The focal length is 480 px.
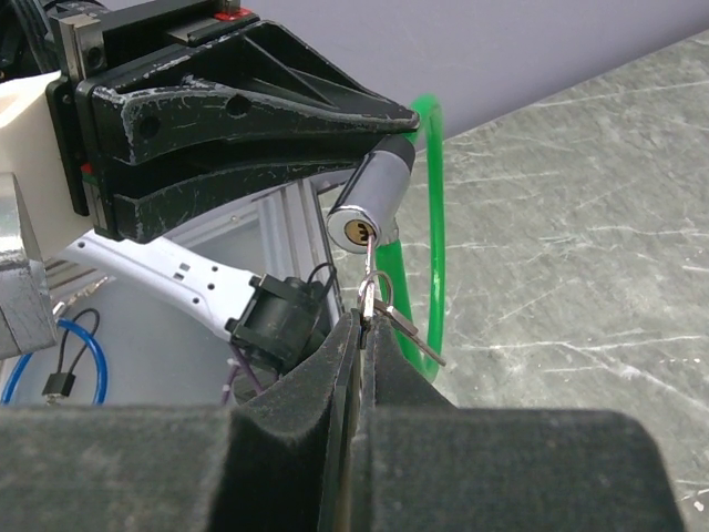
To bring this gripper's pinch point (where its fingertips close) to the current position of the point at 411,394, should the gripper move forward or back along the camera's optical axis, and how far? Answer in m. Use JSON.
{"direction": "back", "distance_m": 0.066}

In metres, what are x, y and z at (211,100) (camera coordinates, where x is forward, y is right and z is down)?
(0.163, -0.048, -0.055)

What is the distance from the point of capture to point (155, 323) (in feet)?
2.296

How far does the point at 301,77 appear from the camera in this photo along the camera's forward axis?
0.689 feet

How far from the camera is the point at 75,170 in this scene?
167 mm

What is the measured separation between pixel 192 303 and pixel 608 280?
0.428 meters

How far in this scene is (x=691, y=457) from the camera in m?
0.396

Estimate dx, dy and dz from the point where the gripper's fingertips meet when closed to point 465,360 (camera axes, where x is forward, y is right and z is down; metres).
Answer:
(0.364, 0.117, 0.084)

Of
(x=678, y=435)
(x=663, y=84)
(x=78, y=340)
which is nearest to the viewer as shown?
(x=678, y=435)

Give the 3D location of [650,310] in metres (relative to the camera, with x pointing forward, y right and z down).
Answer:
(0.470, 0.302, 0.046)

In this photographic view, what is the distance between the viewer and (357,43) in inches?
23.23

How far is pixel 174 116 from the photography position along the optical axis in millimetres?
158

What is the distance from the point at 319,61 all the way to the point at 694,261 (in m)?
0.465

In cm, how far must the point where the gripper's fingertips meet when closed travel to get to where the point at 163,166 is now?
9.5

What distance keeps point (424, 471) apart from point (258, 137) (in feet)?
0.554

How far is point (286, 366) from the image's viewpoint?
1.550 feet

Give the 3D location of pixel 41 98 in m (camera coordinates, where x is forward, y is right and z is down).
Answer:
(0.150, -0.094, -0.051)

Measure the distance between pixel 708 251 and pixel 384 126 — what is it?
45.6 centimetres

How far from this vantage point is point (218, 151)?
0.189 m

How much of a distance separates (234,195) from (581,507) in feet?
0.613

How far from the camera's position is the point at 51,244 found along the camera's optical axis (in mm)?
172

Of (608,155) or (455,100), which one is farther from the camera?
(455,100)

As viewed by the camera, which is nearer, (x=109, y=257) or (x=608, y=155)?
(x=109, y=257)

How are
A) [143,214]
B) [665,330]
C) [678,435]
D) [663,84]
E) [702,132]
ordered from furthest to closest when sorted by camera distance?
1. [663,84]
2. [702,132]
3. [665,330]
4. [678,435]
5. [143,214]

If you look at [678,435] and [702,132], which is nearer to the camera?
[678,435]

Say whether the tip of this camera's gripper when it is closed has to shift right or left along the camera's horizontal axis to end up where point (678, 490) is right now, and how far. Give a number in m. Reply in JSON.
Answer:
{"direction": "right", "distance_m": 0.272}

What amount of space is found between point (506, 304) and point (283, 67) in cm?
40.6
